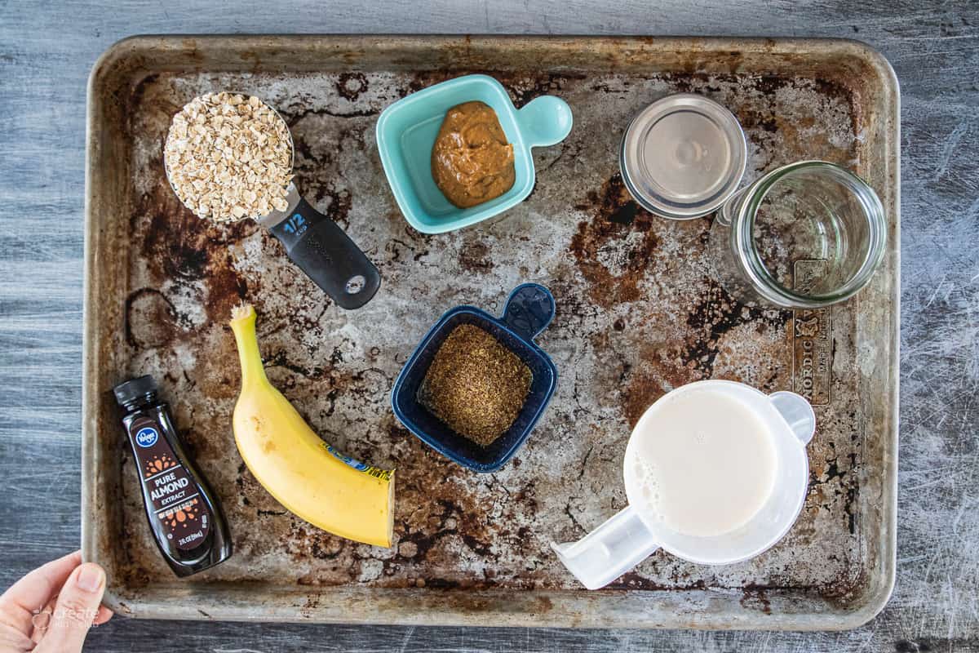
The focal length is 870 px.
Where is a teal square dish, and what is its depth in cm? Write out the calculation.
Pixel: (422, 133)
Edge pixels: (387, 175), (569, 108)
Apparent size = √((569 − 387)² + (175 − 108)²) = 194 px
Physical size ≈ 10.4 cm
Distance from the camera = focal length × physical size / apparent size = 870 × 10.4 / 194 = 46.6 cm
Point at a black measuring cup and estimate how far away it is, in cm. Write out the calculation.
Pixel: (318, 244)
Edge pixels: (228, 91), (365, 303)
Apparent size = √((365 − 228)² + (303 − 91)²) = 252 px
Physical size ≈ 13.8 cm
Distance from the camera = focal length × physical size / apparent size = 870 × 13.8 / 252 = 47.6 cm
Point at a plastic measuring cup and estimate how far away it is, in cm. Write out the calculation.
Pixel: (704, 550)
Edge pixels: (577, 578), (813, 428)
Apparent size = √((813 − 577)² + (578 − 428)²) = 280 px
Physical size ≈ 14.4 cm
Distance from the camera = focal length × physical size / apparent size = 870 × 14.4 / 280 = 44.7 cm
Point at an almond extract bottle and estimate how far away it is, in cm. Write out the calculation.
Pixel: (171, 484)
Edge pixels: (130, 379), (205, 568)
Apparent size = √((205 − 130)² + (568 − 379)²) = 203 px
Physical size ≈ 11.1 cm
Distance from the camera = focal length × physical size / apparent size = 870 × 11.1 / 203 = 47.6 cm
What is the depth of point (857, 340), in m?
0.493
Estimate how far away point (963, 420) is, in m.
0.523
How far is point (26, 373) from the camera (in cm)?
53.1
